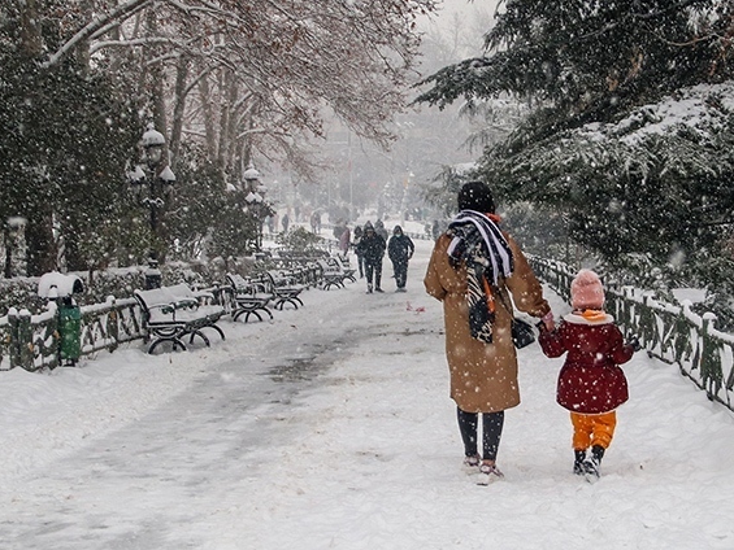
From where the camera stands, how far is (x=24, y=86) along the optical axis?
57.8 feet

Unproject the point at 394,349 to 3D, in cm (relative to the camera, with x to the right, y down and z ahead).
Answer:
(45, 119, 1526)

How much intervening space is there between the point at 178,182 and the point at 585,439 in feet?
75.3

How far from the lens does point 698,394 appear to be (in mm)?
9602

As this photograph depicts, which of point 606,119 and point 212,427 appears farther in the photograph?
point 606,119

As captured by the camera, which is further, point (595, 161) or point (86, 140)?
point (86, 140)

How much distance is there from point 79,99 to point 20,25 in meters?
2.07

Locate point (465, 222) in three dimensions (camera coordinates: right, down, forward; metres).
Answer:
(0.70, -0.37, 6.73)

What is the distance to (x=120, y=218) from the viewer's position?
75.6ft

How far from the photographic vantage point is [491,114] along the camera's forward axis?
28.4 meters

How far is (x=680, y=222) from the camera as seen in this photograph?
17987mm

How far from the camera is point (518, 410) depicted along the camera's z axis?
9.84 m

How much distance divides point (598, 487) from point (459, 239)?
2.01m

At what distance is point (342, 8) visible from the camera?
15452 millimetres

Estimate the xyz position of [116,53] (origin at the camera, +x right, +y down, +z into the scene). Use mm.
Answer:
(-8267, -7361, 32306)

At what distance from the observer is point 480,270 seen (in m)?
6.65

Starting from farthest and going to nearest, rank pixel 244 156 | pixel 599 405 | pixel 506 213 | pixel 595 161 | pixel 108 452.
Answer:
pixel 244 156 → pixel 506 213 → pixel 595 161 → pixel 108 452 → pixel 599 405

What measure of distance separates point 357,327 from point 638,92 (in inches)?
278

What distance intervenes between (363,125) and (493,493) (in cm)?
1886

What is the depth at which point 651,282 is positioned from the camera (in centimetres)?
1737

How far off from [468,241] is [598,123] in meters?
10.5

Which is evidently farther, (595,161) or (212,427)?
(595,161)

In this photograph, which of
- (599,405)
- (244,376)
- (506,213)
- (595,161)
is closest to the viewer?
(599,405)
